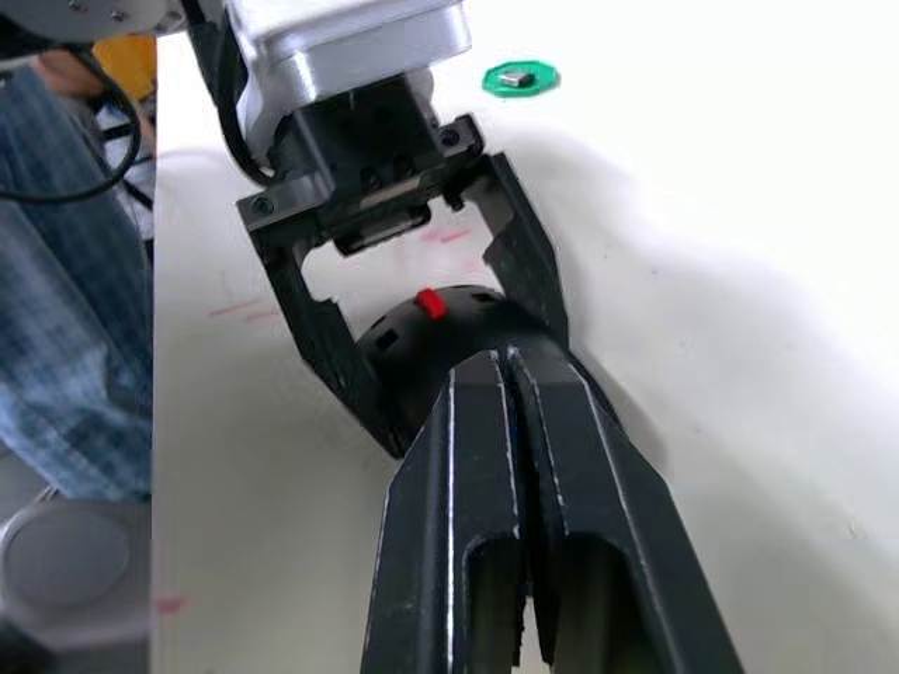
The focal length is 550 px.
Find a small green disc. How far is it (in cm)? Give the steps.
Pixel: (516, 77)
Endpoints: (482, 81), (557, 76)
Size in the image = sqrt((557 - 482)**2 + (81 - 76)**2) = 75 px
Real size ~ 4.8 cm
Distance from the camera = focal length * real size / size in the image = 550 * 4.8 / 75 = 35.2 cm
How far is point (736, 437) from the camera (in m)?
0.159
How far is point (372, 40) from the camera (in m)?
0.108
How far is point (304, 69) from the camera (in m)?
0.107
